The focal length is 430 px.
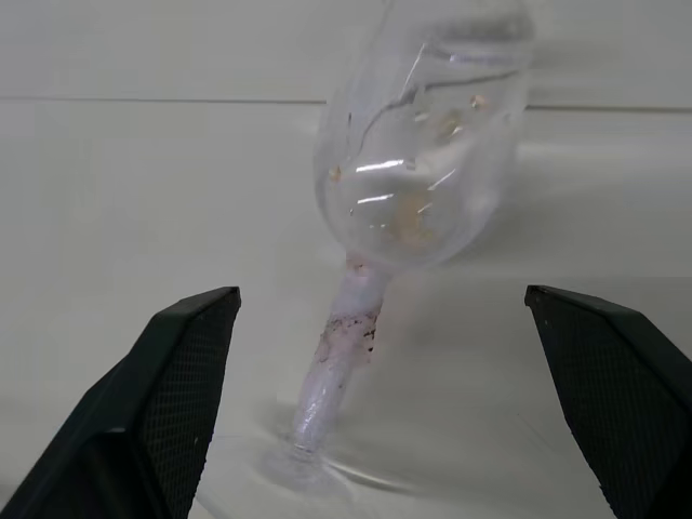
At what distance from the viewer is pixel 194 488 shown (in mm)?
72

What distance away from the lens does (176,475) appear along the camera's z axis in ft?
0.216

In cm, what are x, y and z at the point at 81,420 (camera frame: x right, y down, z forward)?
(-3.6, 2.2, 5.8)

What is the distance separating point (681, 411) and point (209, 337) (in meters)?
0.076

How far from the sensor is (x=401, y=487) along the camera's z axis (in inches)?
6.34

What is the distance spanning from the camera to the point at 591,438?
0.250 ft

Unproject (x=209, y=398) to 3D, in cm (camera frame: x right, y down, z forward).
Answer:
(-2.5, 2.6, 8.0)

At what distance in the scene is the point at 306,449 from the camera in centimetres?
17.2

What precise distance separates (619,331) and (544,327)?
24mm

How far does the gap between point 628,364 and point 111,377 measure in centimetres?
8.0

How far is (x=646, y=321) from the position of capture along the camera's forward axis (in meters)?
0.074

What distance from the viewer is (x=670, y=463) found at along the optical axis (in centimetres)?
6.0

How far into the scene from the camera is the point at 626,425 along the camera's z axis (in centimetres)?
6.8

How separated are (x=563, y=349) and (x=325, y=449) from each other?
0.374 ft

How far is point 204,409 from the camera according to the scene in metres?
0.077

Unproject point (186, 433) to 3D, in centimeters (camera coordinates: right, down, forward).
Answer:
(-2.5, 2.8, 6.9)
